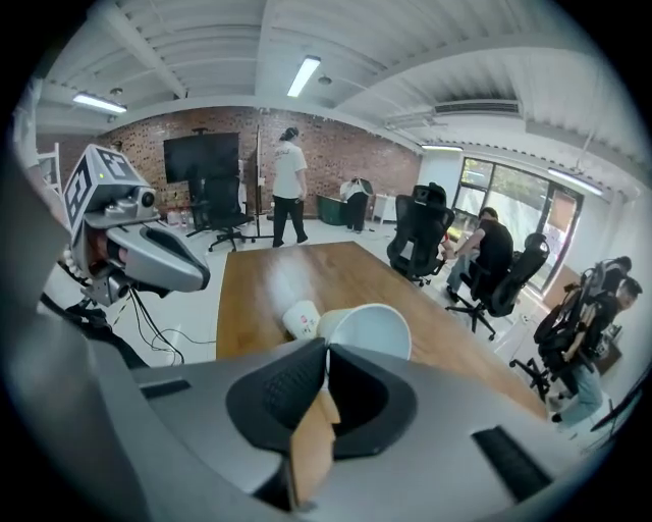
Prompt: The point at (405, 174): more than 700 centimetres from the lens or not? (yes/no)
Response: No

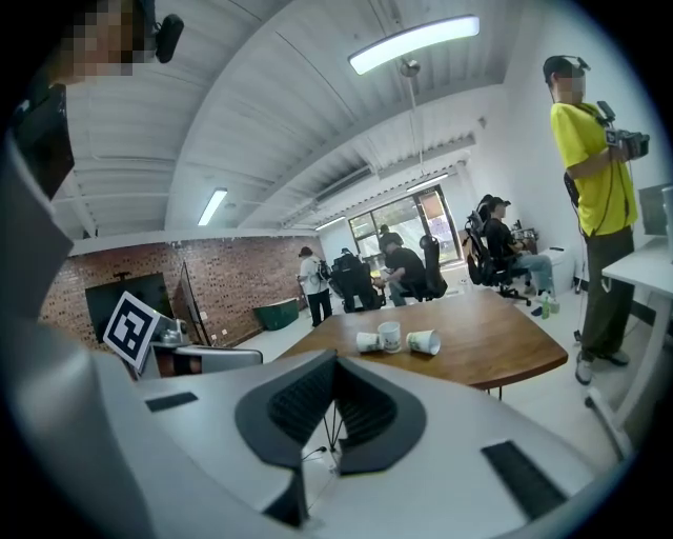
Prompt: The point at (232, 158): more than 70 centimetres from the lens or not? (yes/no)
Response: Yes

